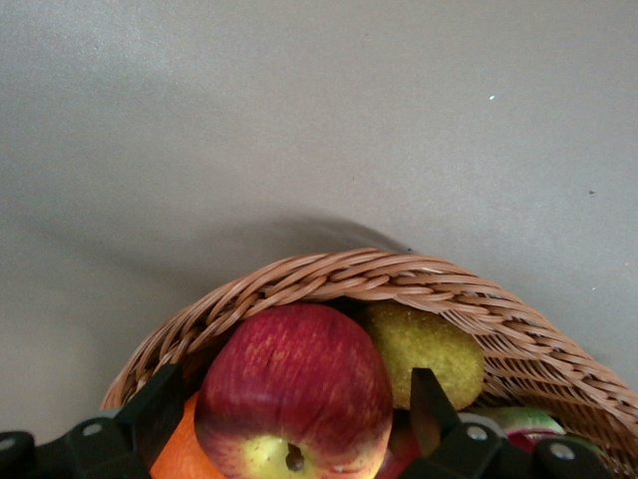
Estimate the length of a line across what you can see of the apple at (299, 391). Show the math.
Real size ≈ 6.8 cm
Endpoints: (200, 391), (391, 391)
Apparent size = 391 − 200 = 191 px
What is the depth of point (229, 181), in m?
0.204
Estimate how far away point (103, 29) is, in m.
0.184
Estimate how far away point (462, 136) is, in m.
0.207
